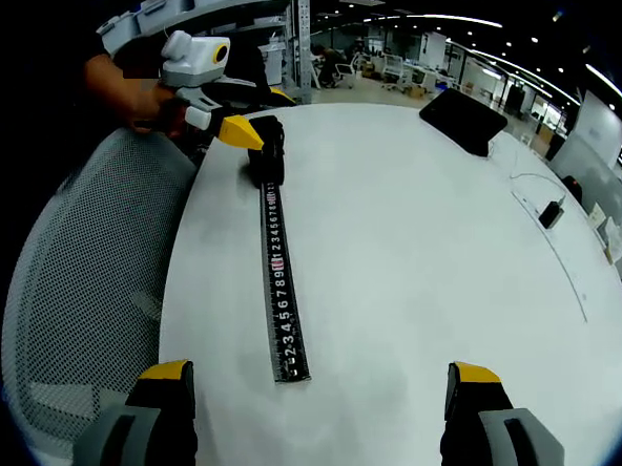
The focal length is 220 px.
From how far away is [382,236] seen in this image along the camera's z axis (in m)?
0.229

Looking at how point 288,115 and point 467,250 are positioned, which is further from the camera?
point 288,115

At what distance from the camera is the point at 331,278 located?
0.654ft

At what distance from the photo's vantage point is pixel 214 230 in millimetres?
245

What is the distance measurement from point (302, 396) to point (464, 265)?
21.0cm

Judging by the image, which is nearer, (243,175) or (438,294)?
(438,294)

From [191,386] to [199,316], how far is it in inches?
3.90

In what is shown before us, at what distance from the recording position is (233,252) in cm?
22.3

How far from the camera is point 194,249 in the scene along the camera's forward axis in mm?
228

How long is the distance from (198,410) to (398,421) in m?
0.161

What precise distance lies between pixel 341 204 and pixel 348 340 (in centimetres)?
15.8

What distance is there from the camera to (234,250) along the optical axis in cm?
22.5

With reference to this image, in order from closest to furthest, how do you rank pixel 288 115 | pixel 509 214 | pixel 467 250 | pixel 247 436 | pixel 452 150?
1. pixel 247 436
2. pixel 467 250
3. pixel 509 214
4. pixel 452 150
5. pixel 288 115

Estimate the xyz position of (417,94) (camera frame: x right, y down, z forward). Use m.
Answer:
(1.724, -2.367, 2.888)

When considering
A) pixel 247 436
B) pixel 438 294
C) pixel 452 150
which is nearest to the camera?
pixel 247 436

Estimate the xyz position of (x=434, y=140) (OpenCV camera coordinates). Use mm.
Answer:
(259, -206, 394)

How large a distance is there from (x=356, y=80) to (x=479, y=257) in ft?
14.219

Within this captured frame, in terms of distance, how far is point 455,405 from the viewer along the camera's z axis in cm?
5.8

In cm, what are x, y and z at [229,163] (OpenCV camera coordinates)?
(-13.5, -11.8, 34.1)

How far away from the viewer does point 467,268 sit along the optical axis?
199mm

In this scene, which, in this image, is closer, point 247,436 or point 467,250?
point 247,436

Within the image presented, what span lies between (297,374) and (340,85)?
3997 millimetres

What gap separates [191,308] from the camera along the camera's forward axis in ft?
0.596
